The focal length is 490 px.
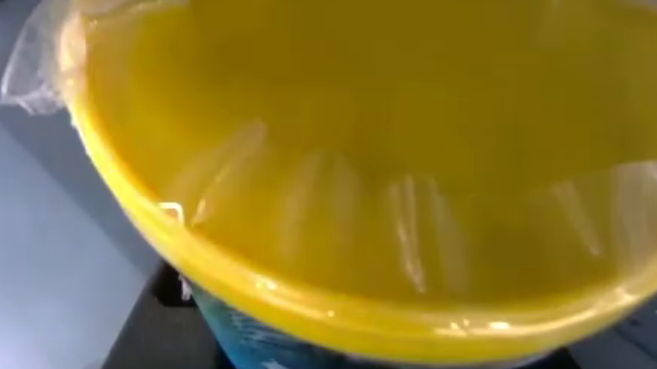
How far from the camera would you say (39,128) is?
32.0cm

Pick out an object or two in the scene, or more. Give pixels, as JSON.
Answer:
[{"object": "film-wrapped lid", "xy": [399, 119]}]

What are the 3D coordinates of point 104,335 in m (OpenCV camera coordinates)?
(-0.122, 0.082, 0.257)

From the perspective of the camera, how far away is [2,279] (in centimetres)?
26.7

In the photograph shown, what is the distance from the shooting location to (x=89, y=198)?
29.7 cm

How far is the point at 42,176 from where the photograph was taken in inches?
11.91

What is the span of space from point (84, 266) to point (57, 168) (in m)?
0.074

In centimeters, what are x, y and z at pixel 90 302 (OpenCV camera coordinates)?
(-13.4, 6.6, 26.5)

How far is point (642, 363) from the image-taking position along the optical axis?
275 millimetres

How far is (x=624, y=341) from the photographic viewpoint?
28.0 centimetres

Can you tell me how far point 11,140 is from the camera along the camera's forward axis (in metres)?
0.313

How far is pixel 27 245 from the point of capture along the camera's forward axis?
278 mm
